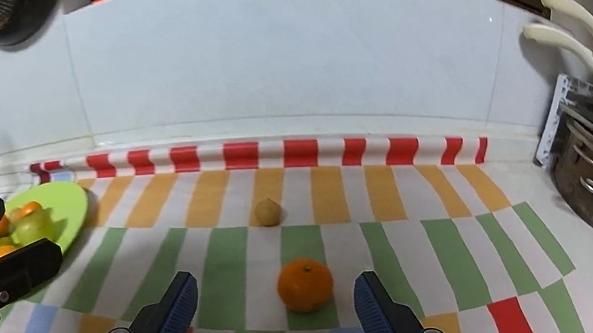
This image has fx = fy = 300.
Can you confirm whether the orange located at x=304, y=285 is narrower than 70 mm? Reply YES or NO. YES
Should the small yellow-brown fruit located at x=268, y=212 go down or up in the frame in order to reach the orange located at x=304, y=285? down
